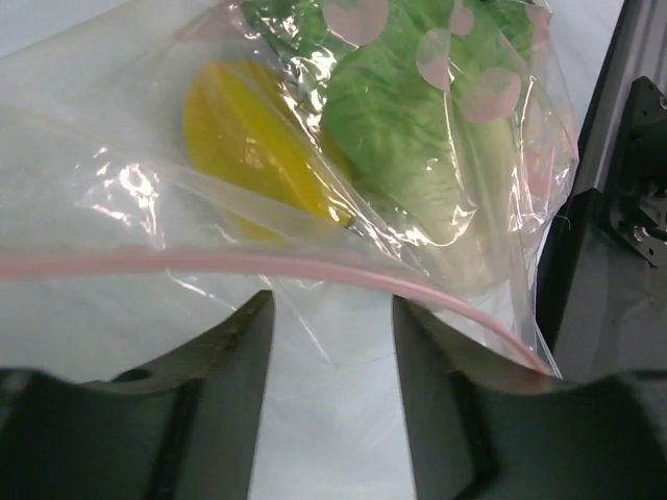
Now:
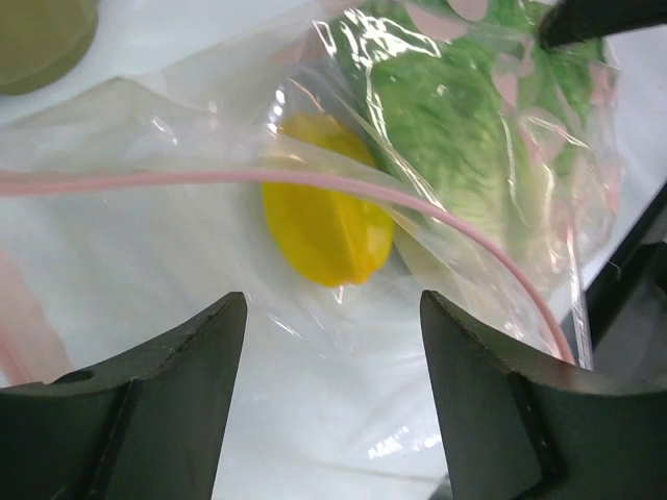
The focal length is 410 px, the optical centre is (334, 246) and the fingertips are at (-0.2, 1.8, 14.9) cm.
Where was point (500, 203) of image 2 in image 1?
[461, 165]
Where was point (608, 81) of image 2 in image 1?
[546, 22]
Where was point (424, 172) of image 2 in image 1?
[376, 143]
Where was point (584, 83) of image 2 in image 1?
[523, 29]
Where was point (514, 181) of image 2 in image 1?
[471, 144]
